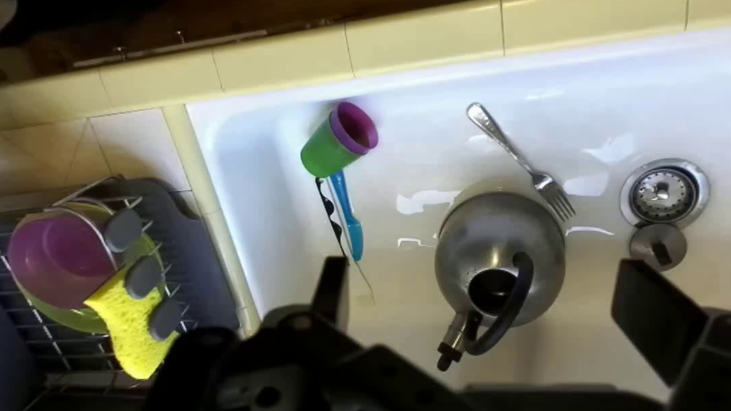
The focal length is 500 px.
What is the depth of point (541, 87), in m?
0.650
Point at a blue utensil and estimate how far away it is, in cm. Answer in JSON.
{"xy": [349, 217], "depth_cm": 80.6}
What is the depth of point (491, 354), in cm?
81.1
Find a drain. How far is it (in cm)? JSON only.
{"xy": [663, 193], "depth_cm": 67.5}
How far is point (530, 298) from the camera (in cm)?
65.2
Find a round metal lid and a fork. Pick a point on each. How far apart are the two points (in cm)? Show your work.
Round metal lid: at (658, 246), depth ≈ 68.8 cm
Fork: at (509, 145), depth ≈ 69.2 cm
Difference in the image plane ≈ 24.8 cm
Depth difference = 69.2 - 68.8 = 0.4 cm
Distance = sqrt(difference in the image plane^2 + depth difference^2) = sqrt(24.8^2 + 0.4^2) = 24.8 cm
